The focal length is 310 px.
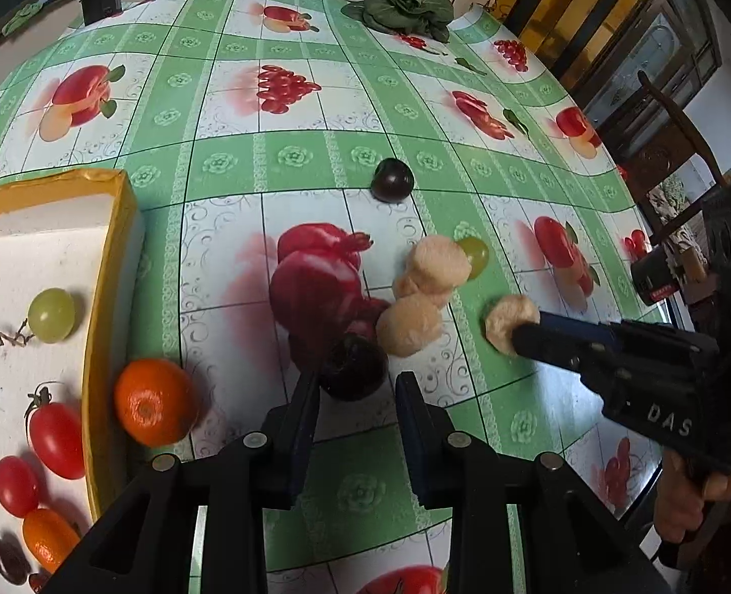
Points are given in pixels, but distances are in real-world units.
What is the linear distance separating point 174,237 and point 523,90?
513 millimetres

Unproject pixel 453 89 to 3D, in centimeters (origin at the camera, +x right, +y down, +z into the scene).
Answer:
(10.6, -24.6, 29.9)

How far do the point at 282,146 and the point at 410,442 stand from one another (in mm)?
188

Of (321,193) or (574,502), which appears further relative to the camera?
(321,193)

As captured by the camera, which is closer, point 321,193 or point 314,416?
point 314,416

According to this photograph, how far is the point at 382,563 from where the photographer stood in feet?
0.35

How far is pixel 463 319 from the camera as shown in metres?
0.17

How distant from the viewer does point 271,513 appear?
0.346 ft

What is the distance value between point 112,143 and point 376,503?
0.936 ft

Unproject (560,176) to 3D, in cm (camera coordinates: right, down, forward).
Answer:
(22.6, -13.9, 28.9)

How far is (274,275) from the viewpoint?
5.89 inches

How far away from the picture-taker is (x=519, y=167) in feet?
0.86

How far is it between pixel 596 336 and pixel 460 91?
31.4 centimetres

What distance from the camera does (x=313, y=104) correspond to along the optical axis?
8.36 inches

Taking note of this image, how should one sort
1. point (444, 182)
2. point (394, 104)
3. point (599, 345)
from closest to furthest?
point (599, 345)
point (444, 182)
point (394, 104)

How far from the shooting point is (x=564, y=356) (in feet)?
0.40

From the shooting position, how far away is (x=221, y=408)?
118 millimetres

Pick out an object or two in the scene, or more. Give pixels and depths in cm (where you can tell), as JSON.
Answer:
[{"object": "dark plum", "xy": [353, 368], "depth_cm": 11.4}, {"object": "tray", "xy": [104, 272], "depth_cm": 8.6}, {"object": "small orange fruit", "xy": [48, 538]}, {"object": "stem", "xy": [2, 337]}, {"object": "loose green grape", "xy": [475, 254]}, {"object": "dark fruit", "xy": [7, 560]}]
